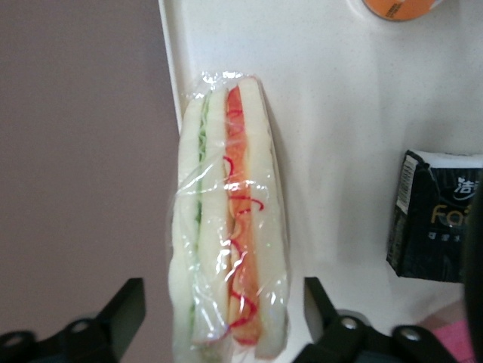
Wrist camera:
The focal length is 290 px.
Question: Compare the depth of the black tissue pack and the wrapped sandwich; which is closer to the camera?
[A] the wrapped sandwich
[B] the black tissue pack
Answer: [A] the wrapped sandwich

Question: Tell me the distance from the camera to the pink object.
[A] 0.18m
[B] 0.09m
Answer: [A] 0.18m

